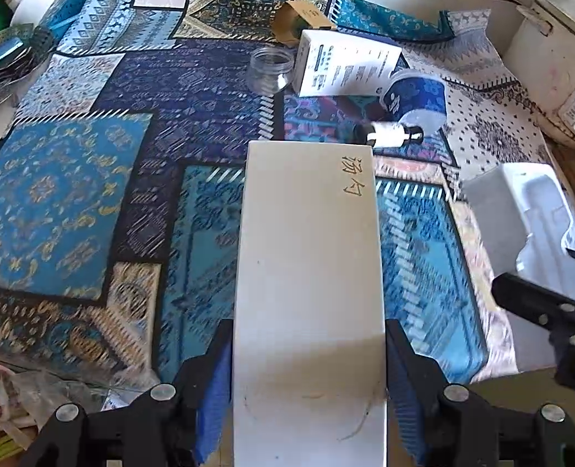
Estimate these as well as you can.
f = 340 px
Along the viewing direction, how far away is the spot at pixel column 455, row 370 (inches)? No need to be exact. 9 inches.
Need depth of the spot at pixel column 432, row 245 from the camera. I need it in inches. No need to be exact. 11 inches.
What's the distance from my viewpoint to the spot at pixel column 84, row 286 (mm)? 220 millimetres.
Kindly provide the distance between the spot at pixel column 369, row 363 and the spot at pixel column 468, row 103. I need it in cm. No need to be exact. 48 centimetres.
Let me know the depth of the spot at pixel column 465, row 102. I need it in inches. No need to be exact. 17 inches.
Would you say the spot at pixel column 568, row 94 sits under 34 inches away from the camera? Yes.
